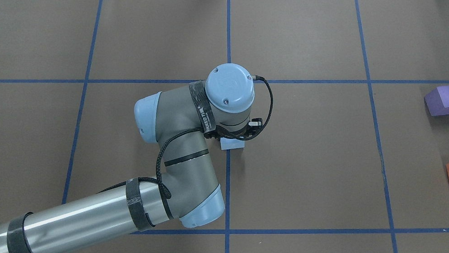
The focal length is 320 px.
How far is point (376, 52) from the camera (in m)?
0.936
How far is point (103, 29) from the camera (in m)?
0.952
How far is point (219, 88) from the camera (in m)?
0.484
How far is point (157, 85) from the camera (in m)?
0.894
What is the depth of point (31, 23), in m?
0.958
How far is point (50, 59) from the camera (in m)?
0.922
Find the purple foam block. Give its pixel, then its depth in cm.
(447, 100), 82.0 cm
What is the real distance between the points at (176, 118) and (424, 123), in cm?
70.4
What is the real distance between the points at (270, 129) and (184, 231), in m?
0.336
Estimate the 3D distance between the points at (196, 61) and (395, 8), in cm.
64.5
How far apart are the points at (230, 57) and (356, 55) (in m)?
0.371
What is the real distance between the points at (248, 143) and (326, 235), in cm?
28.9
